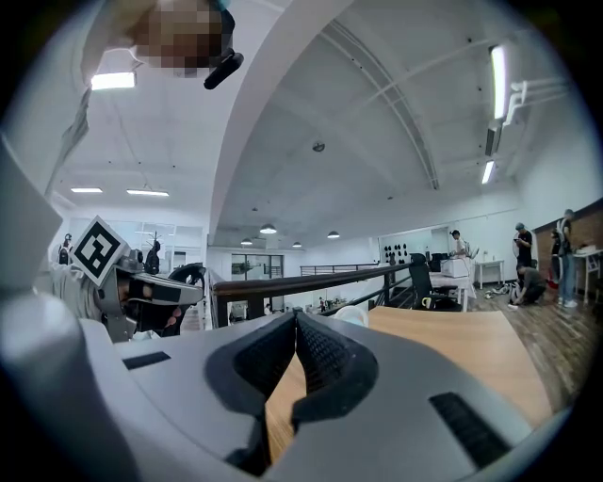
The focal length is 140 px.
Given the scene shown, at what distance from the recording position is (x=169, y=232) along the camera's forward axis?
3.73m

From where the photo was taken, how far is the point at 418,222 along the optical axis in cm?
419.9

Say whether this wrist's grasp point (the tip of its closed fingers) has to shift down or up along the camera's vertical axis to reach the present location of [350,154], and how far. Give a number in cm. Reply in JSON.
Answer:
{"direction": "up", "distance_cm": 212.5}

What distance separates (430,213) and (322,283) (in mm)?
5569

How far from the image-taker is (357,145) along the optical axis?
2.63 meters

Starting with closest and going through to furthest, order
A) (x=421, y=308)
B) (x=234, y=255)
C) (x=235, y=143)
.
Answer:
1. (x=235, y=143)
2. (x=421, y=308)
3. (x=234, y=255)

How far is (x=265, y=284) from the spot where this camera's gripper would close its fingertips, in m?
0.53

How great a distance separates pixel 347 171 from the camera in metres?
3.58

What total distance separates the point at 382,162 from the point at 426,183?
88.87 inches

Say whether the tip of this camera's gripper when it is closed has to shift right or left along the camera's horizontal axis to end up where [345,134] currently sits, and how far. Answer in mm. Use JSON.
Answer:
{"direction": "right", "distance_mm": 916}

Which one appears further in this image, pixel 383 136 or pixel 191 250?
pixel 191 250

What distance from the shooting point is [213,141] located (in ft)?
7.61

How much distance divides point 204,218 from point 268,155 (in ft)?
10.10

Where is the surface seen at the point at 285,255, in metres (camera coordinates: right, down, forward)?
(-0.616, 0.577, 6.282)

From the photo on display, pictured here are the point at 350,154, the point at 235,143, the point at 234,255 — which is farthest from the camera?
the point at 234,255

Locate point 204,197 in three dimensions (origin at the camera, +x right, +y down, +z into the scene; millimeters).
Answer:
(-3204, -1542, 4166)

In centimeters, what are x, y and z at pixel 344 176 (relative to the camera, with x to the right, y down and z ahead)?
(129.4, -192.4, 380.0)

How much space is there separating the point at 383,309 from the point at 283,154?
3377 millimetres

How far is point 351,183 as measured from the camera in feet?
13.52

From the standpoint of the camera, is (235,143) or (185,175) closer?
(235,143)

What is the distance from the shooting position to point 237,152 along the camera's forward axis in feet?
3.84

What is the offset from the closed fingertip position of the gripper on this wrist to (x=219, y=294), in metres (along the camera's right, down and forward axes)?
(-0.300, 0.144, 0.376)

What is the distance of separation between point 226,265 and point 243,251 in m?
0.97

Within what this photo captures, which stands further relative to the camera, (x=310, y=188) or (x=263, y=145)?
(x=310, y=188)

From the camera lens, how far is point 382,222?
510.6 centimetres

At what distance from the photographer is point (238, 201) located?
4772 mm

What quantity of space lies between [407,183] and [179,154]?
6.53 meters
